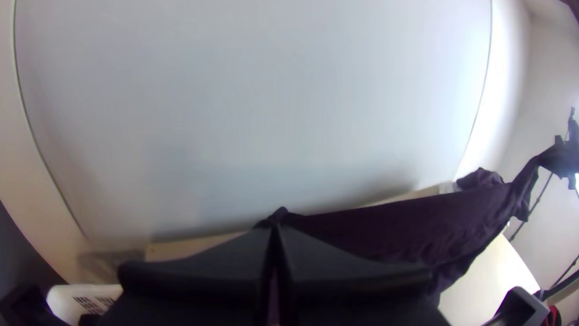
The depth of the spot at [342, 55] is 0.543 m.
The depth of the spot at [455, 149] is 0.936 m.
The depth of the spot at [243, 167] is 0.640 m.
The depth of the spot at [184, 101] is 0.491 m.
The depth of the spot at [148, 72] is 0.423 m.
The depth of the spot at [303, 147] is 0.665 m.
